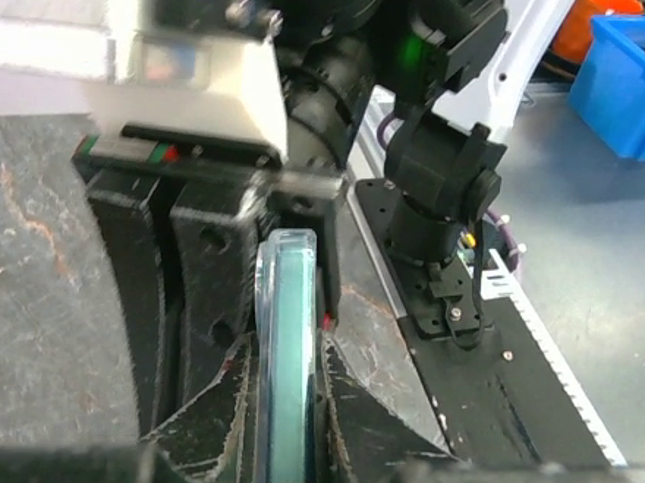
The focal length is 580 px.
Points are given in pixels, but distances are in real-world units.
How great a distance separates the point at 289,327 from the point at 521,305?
45.2 centimetres

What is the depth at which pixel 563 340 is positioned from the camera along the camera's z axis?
1.648 ft

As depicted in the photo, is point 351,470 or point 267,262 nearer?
point 351,470

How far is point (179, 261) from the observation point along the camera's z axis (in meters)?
0.167

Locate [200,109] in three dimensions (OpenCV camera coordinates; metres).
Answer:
(-0.032, -0.035, 0.151)

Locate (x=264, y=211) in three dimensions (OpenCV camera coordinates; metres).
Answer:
(-0.015, -0.008, 0.153)

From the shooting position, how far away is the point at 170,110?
15.5 cm

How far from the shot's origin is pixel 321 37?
20.3 centimetres

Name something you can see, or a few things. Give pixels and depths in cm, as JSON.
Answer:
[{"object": "phone", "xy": [289, 463], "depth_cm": 9.9}]

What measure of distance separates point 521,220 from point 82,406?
45.8 cm

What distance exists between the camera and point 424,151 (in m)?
0.442

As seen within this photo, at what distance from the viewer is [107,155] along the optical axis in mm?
161

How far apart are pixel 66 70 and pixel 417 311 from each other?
411mm

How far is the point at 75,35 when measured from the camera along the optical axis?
0.361 ft

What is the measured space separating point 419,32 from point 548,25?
8.07 inches

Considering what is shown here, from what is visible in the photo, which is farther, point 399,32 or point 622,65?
point 622,65

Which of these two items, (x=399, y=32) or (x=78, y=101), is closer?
(x=399, y=32)

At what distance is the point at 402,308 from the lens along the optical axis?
19.79 inches
